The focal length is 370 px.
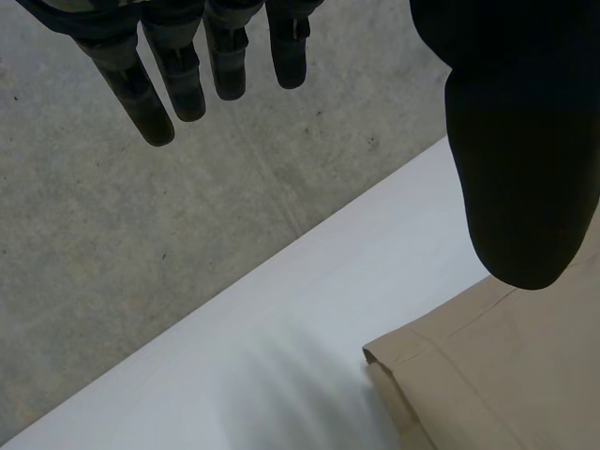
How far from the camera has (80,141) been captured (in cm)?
49.4

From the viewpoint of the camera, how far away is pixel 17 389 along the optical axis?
49.5 centimetres

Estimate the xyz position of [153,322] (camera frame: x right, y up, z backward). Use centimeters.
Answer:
(-22.7, -14.6, -56.3)

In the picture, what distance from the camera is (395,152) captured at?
71.7 centimetres

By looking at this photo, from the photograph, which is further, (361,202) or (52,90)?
(361,202)

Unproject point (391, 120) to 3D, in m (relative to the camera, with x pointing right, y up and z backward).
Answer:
(0.173, 0.206, -0.703)

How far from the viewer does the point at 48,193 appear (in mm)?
485

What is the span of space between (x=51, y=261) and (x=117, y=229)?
3.65 inches

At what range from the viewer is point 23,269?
483mm

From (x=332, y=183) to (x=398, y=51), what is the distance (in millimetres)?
285

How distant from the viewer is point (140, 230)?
540mm

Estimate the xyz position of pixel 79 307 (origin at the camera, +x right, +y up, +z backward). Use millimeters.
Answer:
(-313, -112, -516)

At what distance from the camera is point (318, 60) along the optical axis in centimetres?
62.6

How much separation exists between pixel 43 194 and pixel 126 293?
174mm

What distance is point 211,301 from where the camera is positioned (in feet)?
1.931

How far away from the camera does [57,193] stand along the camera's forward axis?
489 millimetres

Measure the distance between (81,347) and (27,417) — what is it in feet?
0.359

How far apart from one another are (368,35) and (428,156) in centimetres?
24.7

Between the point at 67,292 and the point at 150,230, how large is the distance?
139 mm
